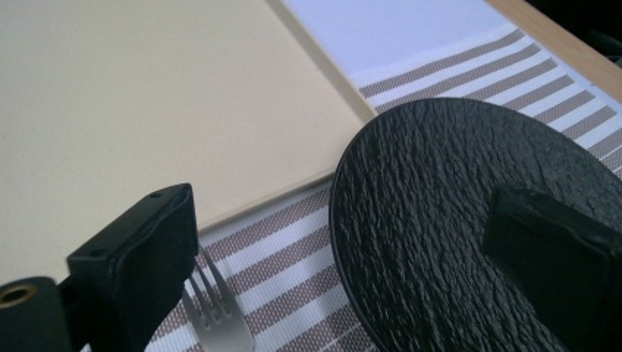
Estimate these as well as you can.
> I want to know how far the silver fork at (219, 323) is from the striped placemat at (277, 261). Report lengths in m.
0.044m
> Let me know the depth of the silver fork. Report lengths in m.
0.164m
